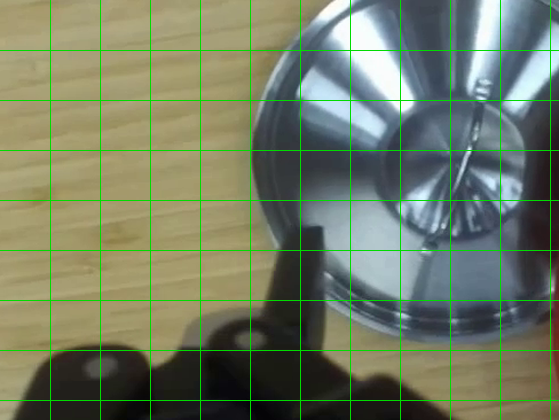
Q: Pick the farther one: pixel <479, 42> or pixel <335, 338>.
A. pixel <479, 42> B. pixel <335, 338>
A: B.
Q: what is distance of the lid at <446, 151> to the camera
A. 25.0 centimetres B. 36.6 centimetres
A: A.
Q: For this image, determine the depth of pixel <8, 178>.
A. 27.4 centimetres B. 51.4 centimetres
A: A.
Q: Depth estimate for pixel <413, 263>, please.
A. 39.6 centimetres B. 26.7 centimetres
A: B.
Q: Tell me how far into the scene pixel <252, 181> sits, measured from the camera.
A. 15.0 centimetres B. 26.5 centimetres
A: B.
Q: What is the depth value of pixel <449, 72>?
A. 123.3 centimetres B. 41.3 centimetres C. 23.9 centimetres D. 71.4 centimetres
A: C.
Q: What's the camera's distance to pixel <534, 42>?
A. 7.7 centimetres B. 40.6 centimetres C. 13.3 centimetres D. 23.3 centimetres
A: D.
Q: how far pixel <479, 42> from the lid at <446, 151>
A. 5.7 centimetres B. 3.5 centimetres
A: B.
